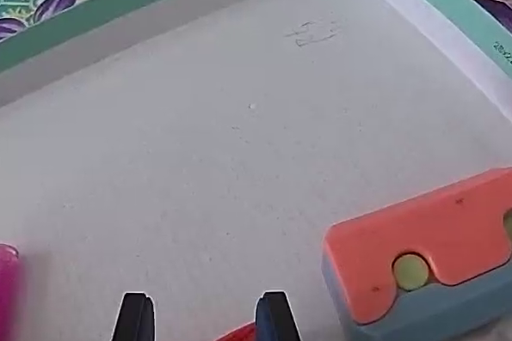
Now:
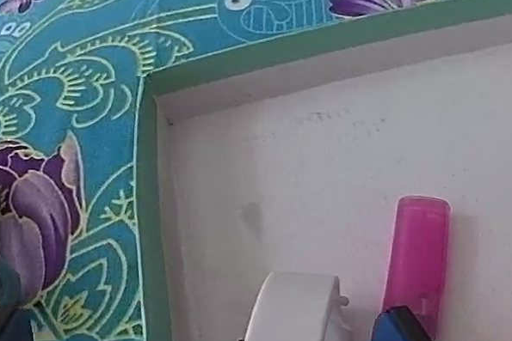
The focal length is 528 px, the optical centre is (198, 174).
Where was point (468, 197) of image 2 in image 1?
[49, 233]
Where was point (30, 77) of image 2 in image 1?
out of view
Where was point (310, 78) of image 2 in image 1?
out of view
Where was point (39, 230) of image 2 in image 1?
out of view
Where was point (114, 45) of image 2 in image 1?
out of view
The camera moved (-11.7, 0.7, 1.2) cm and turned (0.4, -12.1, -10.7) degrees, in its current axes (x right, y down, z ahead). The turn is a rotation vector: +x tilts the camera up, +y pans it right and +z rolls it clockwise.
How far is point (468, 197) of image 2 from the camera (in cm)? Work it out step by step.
In image 1: (49, 233)
Lens distortion: too large to triangulate
Depth: about 17.8 cm
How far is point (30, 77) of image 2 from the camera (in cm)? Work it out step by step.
In image 1: out of view, so can't triangulate
Depth: about 28.7 cm
